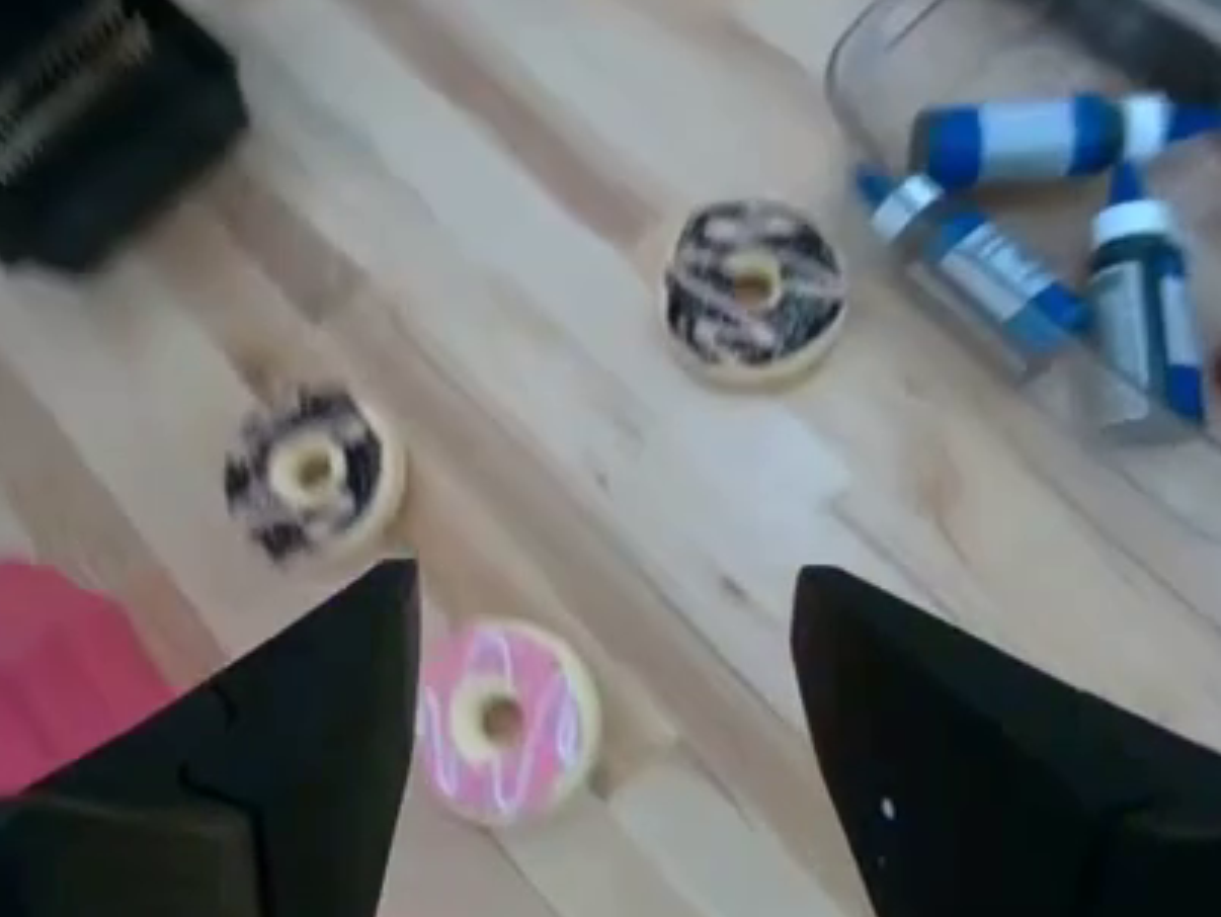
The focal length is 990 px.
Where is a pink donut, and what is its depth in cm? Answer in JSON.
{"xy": [505, 715], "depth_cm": 41.3}
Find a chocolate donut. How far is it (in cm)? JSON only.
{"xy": [754, 280], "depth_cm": 43.4}
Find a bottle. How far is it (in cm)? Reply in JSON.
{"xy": [1006, 141], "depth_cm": 41.6}
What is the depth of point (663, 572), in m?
0.434
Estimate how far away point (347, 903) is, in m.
0.079
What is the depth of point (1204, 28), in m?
0.436
